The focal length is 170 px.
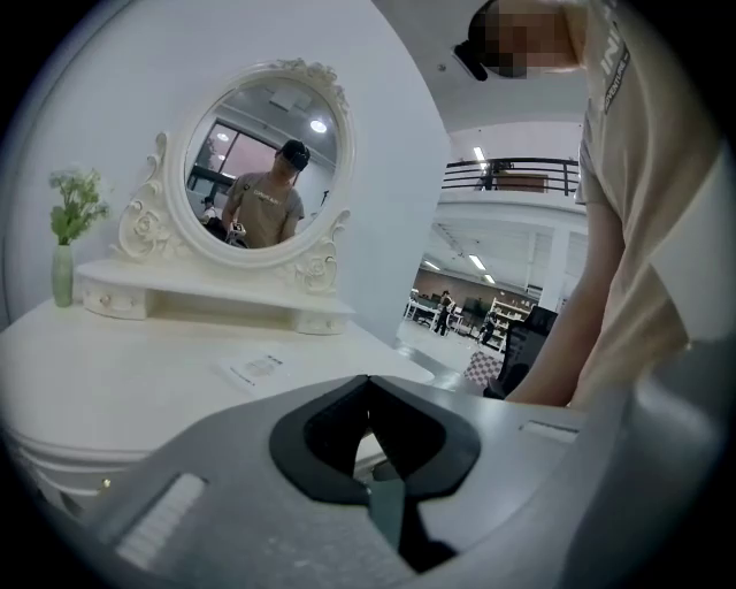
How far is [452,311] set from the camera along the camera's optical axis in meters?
5.289

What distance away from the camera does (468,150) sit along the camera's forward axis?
3.547m

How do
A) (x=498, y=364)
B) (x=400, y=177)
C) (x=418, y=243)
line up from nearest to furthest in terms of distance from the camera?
(x=400, y=177) < (x=418, y=243) < (x=498, y=364)

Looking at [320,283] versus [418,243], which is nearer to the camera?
[320,283]

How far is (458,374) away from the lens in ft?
7.905

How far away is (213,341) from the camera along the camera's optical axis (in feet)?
0.945

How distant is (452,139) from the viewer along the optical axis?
347.9 centimetres

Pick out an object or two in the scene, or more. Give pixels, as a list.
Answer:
- mirror [266, 162]

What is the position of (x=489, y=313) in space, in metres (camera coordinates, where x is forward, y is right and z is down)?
(4.970, 3.933, 0.788)

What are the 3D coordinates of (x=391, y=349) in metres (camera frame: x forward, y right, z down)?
(0.595, 0.082, 0.213)

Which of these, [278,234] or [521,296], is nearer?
[278,234]

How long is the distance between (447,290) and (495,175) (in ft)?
12.926

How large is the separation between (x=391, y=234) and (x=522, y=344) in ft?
3.798

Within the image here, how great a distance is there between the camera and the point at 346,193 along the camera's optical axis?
0.579 m

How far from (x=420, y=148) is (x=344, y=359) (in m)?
1.072

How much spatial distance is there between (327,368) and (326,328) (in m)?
0.178

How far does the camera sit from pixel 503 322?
15.595 ft

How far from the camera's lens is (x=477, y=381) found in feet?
7.703
